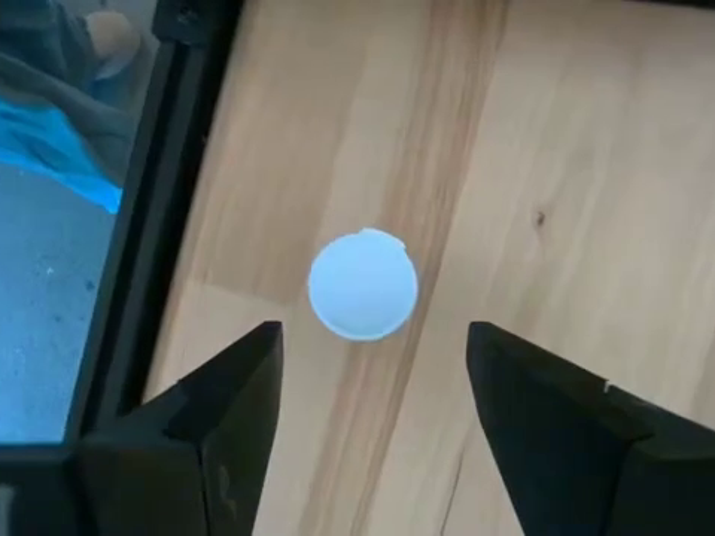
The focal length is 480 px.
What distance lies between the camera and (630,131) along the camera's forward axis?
0.169 meters

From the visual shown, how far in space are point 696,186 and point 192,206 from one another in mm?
180

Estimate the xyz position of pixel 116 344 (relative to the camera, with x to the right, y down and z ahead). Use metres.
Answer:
(-0.094, 0.030, 0.182)

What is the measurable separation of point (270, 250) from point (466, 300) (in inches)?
2.93

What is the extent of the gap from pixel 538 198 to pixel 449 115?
4.3 centimetres

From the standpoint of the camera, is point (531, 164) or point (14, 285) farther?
point (14, 285)

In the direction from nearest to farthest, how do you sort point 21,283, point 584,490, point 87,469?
1. point 87,469
2. point 584,490
3. point 21,283

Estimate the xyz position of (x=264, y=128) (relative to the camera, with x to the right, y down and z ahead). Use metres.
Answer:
(-0.035, -0.053, 0.180)

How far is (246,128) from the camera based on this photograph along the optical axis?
180 millimetres

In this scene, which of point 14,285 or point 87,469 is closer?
point 87,469

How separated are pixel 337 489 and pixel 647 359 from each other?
0.119 meters

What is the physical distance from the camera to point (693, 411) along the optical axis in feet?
0.551

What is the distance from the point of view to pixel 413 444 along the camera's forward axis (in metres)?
0.176

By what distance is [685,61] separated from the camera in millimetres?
167

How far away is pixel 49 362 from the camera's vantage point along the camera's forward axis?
1069 mm

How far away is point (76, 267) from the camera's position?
1.066 metres

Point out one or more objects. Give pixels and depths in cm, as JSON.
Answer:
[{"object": "white-capped bottle", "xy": [365, 286], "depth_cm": 11.4}]

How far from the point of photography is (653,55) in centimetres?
16.7
